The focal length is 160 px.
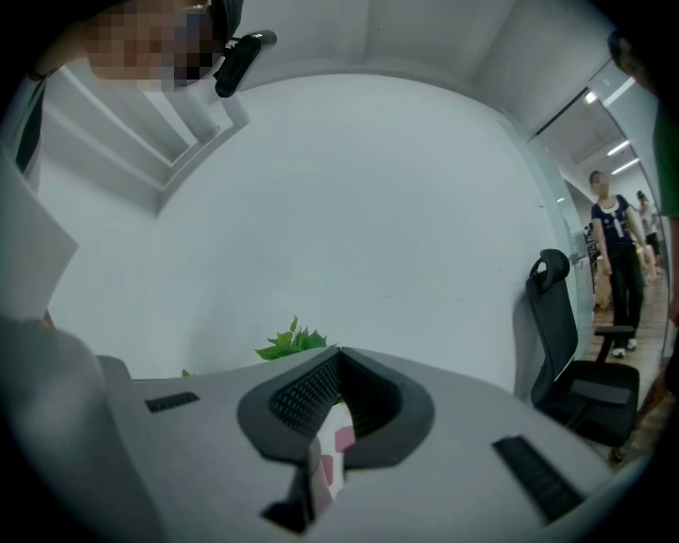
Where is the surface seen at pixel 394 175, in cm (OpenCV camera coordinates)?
(21.0, -35.8, 55.7)

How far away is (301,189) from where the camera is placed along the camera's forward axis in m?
0.53

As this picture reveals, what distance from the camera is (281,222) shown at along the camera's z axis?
0.51 m

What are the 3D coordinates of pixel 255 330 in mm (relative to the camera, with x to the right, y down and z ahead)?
(-272, 203, 456)

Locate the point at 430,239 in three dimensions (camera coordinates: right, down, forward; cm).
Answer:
(32.1, -10.0, 52.3)

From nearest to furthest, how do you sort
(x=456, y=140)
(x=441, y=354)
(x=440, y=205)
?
(x=441, y=354), (x=440, y=205), (x=456, y=140)

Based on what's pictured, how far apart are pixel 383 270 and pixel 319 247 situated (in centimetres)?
21.7

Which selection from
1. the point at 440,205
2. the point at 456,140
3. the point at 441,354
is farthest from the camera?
the point at 456,140

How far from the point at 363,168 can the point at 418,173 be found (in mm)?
234

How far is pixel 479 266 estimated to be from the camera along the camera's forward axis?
1.690 ft

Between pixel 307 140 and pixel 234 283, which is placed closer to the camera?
pixel 234 283

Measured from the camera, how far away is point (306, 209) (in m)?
0.52

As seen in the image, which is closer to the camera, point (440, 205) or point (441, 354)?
point (441, 354)

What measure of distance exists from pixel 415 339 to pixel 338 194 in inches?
21.97

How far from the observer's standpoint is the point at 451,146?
60.9 centimetres

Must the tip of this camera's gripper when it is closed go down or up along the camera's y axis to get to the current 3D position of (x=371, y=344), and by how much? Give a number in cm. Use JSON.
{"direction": "down", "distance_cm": 18.7}

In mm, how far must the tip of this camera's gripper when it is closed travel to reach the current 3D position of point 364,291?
391

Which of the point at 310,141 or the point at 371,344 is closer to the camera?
the point at 371,344

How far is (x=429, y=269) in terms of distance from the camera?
1.659 feet

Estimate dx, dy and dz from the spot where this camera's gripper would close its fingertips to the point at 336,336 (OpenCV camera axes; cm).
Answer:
(-0.4, 16.0, 35.7)

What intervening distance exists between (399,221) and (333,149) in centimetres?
40.0

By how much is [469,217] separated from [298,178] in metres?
0.70

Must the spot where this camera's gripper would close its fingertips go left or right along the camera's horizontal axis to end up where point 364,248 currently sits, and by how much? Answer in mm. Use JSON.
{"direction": "right", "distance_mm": 85}

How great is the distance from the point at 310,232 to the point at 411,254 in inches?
13.52

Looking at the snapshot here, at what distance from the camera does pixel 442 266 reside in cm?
50.9

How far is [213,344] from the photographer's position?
0.44 meters

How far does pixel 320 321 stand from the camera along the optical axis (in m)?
0.47
